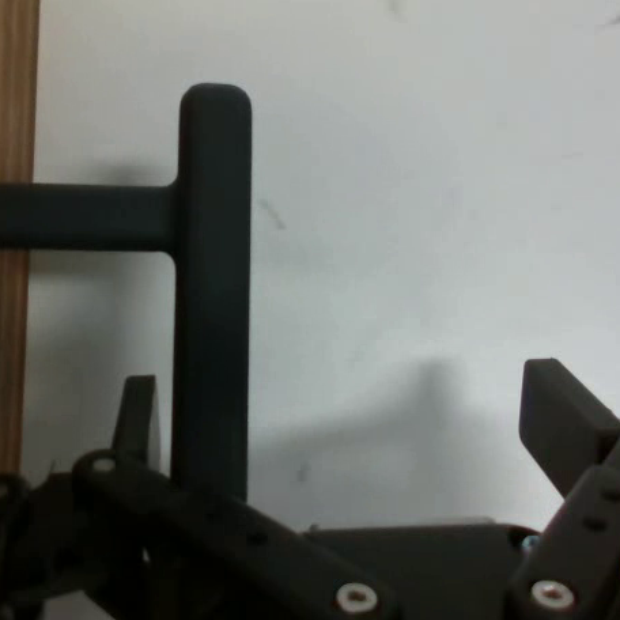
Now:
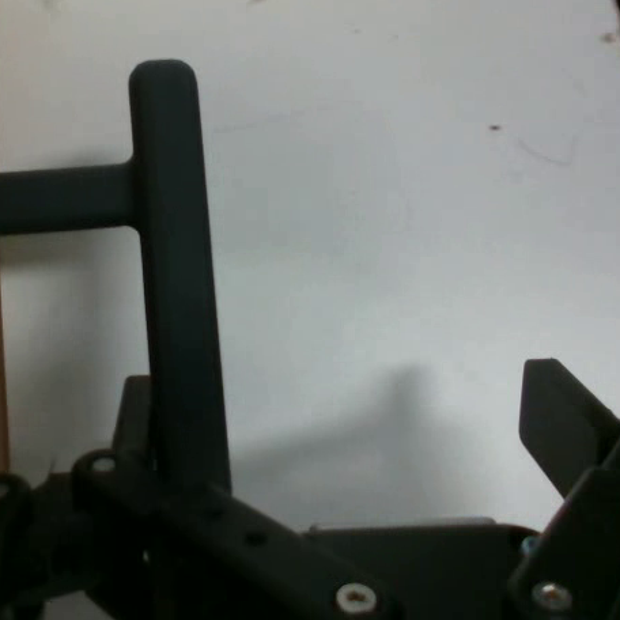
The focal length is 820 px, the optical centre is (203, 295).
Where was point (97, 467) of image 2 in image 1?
on the gripper
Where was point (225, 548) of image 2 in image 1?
on the gripper
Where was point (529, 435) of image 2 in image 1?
on the gripper
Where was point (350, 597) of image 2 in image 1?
on the gripper
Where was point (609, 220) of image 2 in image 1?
out of view
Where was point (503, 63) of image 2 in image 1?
out of view
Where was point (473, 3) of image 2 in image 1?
out of view
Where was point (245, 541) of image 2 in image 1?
on the gripper
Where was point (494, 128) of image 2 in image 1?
out of view
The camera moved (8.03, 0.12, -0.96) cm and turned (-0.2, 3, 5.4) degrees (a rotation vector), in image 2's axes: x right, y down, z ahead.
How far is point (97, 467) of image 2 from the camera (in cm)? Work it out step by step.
Match in image 1: it moves with the camera, so can't triangulate
Depth by eye: about 13.4 cm
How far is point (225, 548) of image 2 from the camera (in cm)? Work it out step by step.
Match in image 1: it moves with the camera, so can't triangulate
Depth by eye: about 10.5 cm
